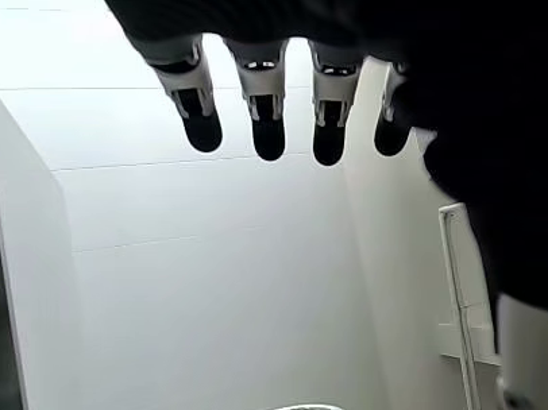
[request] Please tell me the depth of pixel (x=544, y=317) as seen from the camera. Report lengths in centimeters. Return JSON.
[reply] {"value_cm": 6.2}
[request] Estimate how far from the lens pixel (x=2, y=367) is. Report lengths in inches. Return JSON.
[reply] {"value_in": 22.1}
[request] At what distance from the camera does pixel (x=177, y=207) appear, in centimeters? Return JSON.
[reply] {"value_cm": 298.2}
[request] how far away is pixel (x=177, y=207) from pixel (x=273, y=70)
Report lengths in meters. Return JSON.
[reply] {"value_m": 2.910}
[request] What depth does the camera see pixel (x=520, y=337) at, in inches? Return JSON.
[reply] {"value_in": 2.7}
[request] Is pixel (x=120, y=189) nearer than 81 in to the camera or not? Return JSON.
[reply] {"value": false}
